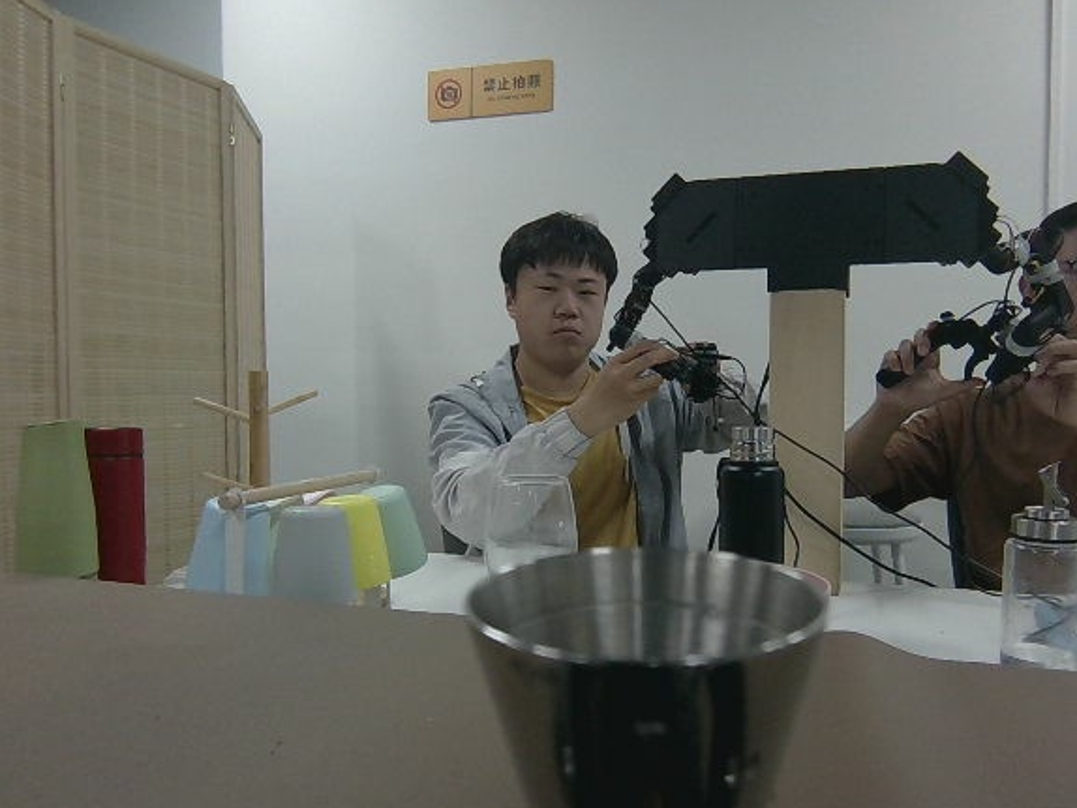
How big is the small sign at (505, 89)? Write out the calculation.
True size ≈ 38.6 cm
Edge pixels: (428, 96), (552, 85)
Apparent size = √((552 − 428)² + (96 − 85)²) = 124 px
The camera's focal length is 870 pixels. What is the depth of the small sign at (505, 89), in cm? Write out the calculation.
Depth = focal length × true size ÷ apparent size = 870 × 38.6 ÷ 124 = 270.8 cm
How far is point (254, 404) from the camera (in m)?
1.078
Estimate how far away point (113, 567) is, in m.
0.890
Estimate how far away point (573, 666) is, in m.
0.210
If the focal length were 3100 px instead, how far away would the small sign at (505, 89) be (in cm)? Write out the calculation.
Depth = focal length × true size ÷ apparent size = 3100 × 38.6 ÷ 124 = 965.0 cm
